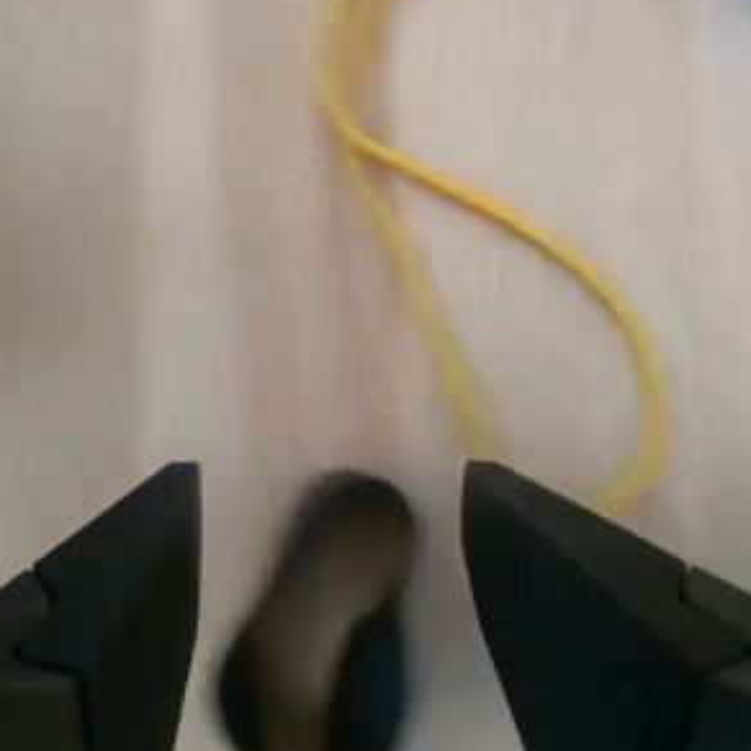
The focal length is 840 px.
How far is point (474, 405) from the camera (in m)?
0.138
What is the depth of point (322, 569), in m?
0.133
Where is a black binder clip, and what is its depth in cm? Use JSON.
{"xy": [315, 646], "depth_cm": 12.9}
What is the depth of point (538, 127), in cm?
14.0
